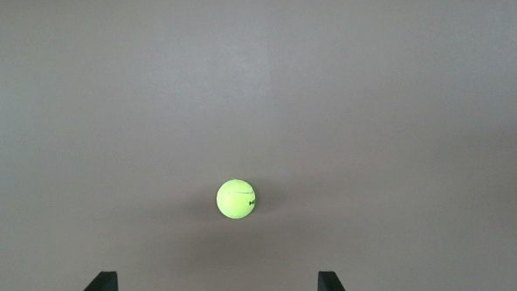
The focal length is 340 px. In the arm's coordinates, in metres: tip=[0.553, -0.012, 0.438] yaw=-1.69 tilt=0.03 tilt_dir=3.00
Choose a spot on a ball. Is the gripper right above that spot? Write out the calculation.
Ball: pixel (236, 193)
Going straight down, the gripper lands at: (234, 154)
Error right in the picture: about 0.002 m
Error up in the picture: about -0.057 m
Picture right, in the arm's axes = (cos(yaw), sin(yaw)) = (cos(-1.69), sin(-1.69)) = (-0.119, -0.993)
Picture up, in the arm's axes = (-sin(yaw), cos(yaw)) = (0.993, -0.119)
Move = error right * picture right + error up * picture up = 0.002 * (-0.119, -0.993) + (-0.057) * (0.993, -0.119) = (-0.057, 0.005) m
New position = tip + move = (0.553, -0.012) + (-0.057, 0.005) = (0.496, -0.007) m
Length of the move = sqrt((-0.057)^2 + 0.005^2) = 0.057 m
Lined up (within 0.02 m)? 0.057 >= 0.02, so no
